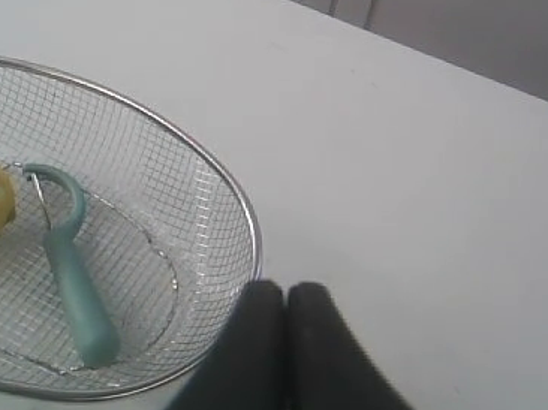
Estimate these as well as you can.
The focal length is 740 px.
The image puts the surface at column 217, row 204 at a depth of 494 mm.
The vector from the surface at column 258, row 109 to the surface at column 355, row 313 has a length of 205 mm.
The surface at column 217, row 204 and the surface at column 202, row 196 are 15 mm apart.
